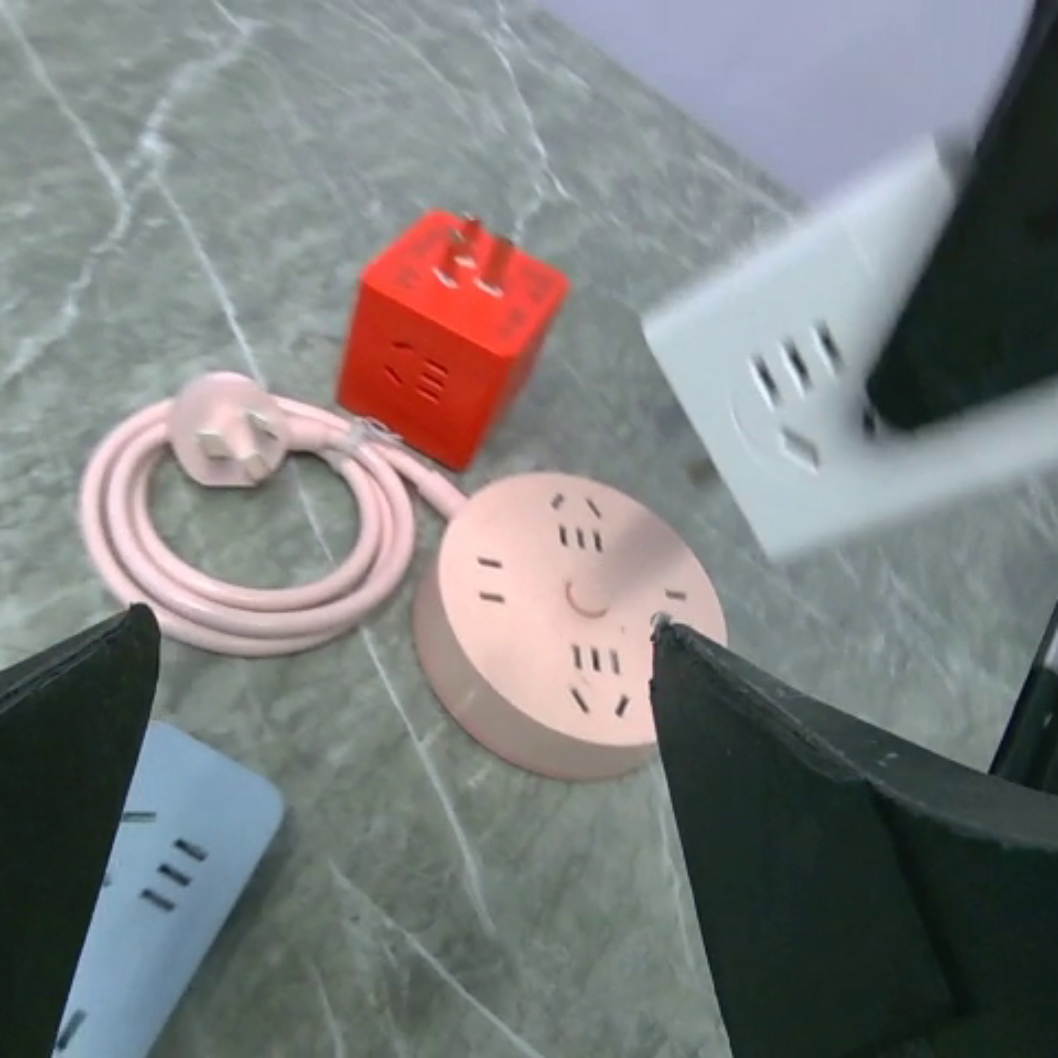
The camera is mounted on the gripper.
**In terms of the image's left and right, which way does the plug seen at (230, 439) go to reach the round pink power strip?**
Right

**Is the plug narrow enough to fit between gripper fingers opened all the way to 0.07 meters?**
Yep

